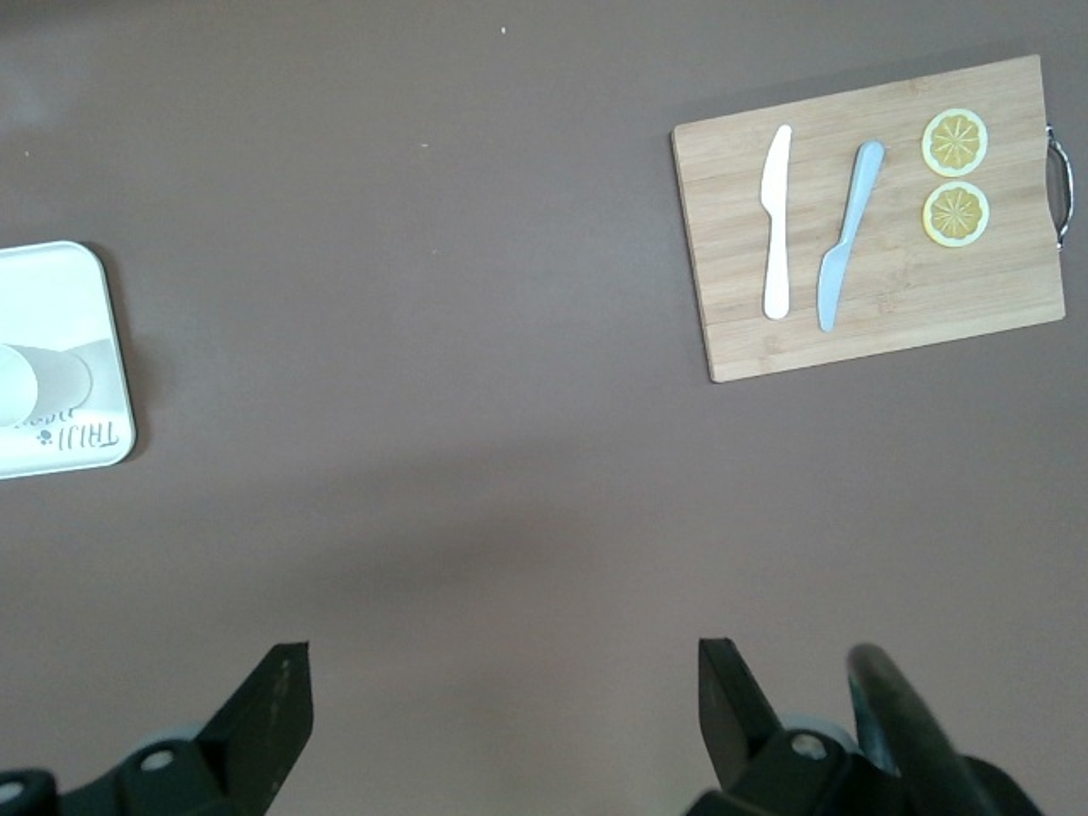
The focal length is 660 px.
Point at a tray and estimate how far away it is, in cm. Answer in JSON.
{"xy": [67, 284], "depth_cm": 63.1}
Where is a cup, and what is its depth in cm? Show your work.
Location: (43, 383)
Edge pixels: (45, 349), (45, 415)
Apparent span = 415 - 349 = 66 px
True span ~ 6.0 cm
Depth = focal length * true span / apparent span = 660 * 6.0 / 66 = 60.0 cm
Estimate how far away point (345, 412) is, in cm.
64.3
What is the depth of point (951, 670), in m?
0.65
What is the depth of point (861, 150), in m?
0.59
